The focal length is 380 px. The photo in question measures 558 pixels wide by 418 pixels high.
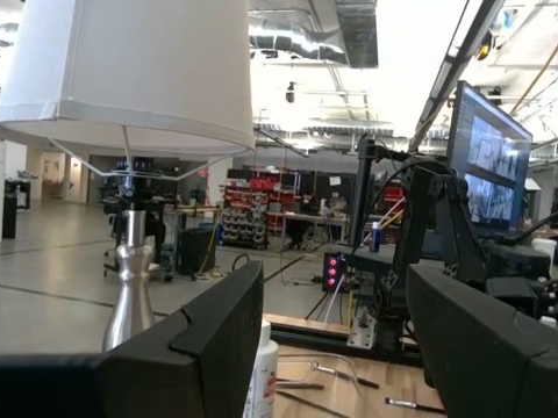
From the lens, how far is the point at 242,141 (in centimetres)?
41.9

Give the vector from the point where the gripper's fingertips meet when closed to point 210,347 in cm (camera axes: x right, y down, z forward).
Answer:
(-2.8, 0.3, -4.5)

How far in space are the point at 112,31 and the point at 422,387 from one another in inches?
27.46

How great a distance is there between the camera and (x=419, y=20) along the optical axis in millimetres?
3232

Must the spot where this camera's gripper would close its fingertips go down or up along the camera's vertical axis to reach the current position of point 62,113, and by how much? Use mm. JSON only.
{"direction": "up", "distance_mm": 100}

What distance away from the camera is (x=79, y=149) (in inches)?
20.34

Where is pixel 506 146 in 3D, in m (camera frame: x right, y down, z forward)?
(0.825, -0.226, 1.310)

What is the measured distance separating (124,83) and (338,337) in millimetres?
704

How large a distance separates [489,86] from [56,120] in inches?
204.54

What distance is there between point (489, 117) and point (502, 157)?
18.5 centimetres

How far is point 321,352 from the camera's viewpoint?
0.791 m

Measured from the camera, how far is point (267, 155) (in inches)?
227.65

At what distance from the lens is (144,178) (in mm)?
461

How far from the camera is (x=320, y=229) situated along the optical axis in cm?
553.1

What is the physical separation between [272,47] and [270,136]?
6.339 ft

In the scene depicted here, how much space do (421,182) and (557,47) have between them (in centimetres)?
407.4

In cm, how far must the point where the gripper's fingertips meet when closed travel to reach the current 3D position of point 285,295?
371.6

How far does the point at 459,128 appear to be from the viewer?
3.440ft

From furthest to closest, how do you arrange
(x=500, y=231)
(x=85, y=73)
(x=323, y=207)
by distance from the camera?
(x=323, y=207) > (x=500, y=231) > (x=85, y=73)

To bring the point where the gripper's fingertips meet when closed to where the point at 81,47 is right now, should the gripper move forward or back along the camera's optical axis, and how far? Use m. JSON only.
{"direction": "forward", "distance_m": 0.232}

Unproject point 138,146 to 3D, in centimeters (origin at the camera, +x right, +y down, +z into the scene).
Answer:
(-16.9, -7.5, 46.7)

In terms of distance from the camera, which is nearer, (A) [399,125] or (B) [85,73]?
(B) [85,73]

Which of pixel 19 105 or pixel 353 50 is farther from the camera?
pixel 353 50

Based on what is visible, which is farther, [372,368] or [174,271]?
[174,271]

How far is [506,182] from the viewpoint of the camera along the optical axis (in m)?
1.335

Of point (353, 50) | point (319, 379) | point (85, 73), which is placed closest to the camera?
point (85, 73)

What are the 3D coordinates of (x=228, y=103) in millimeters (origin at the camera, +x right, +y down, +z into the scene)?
(-53, -112, 405)
